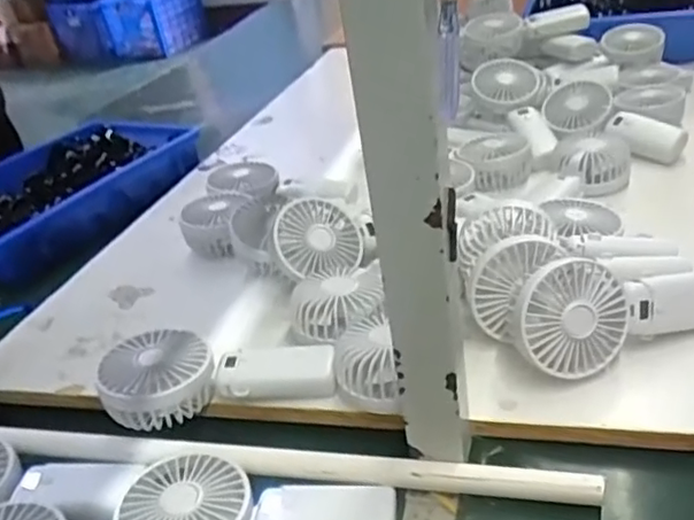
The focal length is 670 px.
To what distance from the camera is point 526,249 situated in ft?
1.703

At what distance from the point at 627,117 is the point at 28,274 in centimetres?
73.7

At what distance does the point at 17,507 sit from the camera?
0.467 m

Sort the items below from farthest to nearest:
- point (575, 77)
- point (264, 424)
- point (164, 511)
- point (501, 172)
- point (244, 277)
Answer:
1. point (575, 77)
2. point (501, 172)
3. point (244, 277)
4. point (264, 424)
5. point (164, 511)

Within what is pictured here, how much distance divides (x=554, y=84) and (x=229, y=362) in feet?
2.060

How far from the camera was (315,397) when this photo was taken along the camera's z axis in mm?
517

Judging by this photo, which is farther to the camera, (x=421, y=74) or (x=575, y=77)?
(x=575, y=77)

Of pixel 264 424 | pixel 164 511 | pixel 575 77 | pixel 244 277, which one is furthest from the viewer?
pixel 575 77

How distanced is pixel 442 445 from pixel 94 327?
375 millimetres

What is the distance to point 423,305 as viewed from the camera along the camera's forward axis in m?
0.387

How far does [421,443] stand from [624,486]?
0.454ft

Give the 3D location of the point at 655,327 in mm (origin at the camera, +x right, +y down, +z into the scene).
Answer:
(236, 52, 498)

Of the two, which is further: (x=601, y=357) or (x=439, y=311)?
(x=601, y=357)

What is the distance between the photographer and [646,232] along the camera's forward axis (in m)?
0.651

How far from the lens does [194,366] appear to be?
52.4 centimetres

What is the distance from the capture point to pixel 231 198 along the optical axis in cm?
77.1

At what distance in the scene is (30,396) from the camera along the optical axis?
59.4 cm

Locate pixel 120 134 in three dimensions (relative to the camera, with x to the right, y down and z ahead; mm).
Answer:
(-345, -189, 1076)

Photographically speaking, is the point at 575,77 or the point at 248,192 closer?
the point at 248,192

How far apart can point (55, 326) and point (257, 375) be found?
10.28 inches

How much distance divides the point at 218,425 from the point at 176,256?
0.269 m

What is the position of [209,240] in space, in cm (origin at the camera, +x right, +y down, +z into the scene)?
(-14.5, -2.0, 73.2)

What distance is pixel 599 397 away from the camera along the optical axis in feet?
1.531
